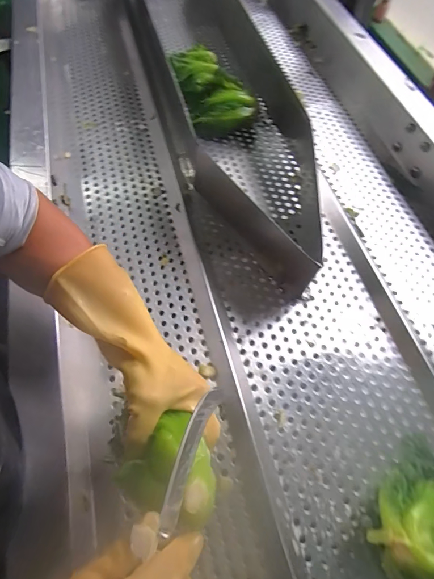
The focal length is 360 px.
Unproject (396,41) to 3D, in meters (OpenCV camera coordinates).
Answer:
(0.935, -1.292, 1.719)

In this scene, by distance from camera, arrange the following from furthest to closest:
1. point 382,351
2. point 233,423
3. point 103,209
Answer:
point 103,209, point 382,351, point 233,423

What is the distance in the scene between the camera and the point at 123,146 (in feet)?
2.608

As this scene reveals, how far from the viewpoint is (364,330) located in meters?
0.642

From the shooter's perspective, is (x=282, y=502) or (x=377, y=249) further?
(x=377, y=249)

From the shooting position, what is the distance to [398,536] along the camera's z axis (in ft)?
1.544

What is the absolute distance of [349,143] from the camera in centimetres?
84.1

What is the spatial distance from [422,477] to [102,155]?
2.727 feet

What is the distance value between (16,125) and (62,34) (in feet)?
2.009

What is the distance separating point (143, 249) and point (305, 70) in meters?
0.727

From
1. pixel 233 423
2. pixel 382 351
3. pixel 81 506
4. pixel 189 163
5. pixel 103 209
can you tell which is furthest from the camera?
pixel 189 163

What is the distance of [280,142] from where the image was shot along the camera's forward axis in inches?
32.71

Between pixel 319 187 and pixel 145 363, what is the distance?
0.589 meters

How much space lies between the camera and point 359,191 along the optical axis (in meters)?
0.786

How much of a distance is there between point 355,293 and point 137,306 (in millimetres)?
442

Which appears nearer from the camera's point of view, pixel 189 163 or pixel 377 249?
pixel 377 249

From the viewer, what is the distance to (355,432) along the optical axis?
1.912ft

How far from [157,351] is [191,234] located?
0.372 m

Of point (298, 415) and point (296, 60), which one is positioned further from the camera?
point (296, 60)

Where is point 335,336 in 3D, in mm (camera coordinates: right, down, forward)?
(206, 77, 636)

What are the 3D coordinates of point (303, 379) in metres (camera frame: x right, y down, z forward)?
(0.143, 0.144, 0.609)

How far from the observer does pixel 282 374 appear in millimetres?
609

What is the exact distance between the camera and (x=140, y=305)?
40.2 centimetres
